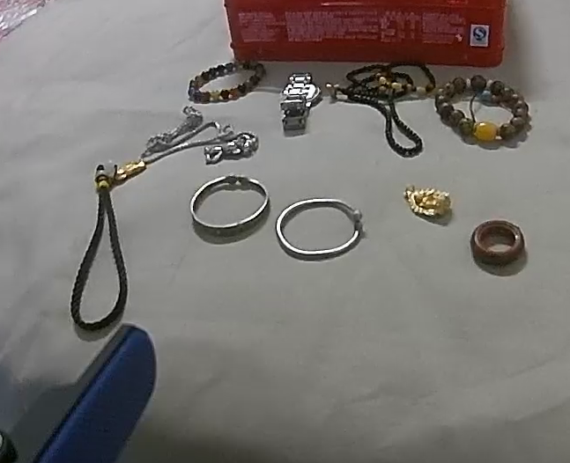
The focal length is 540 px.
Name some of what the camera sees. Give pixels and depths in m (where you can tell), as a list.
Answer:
- silver watch (297,102): 0.391 m
- dark beaded bracelet (225,79)
- silver chain (203,139)
- yellow bead (485,132): 0.348 m
- open red tin (369,17): 0.422 m
- small gold pendant (429,202): 0.311 m

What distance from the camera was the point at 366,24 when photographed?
1.400 feet

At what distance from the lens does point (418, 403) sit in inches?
9.09

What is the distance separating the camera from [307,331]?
10.53 inches

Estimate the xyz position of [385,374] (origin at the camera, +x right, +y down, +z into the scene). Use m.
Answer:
(0.045, 0.067, 0.244)

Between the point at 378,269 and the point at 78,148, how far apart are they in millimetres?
271

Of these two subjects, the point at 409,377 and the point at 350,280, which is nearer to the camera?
the point at 409,377

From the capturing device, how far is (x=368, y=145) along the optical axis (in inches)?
14.37

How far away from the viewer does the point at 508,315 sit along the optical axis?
25.2 cm

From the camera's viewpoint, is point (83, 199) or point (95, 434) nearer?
point (95, 434)

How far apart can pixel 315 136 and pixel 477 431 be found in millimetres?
236

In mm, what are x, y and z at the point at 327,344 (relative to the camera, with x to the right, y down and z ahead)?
(20, 55, 260)

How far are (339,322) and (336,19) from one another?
27.8 cm

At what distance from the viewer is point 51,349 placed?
28.8cm

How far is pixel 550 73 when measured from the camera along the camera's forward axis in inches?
15.92

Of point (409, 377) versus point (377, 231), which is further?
point (377, 231)

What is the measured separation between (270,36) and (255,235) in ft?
0.73

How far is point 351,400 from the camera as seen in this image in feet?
0.78
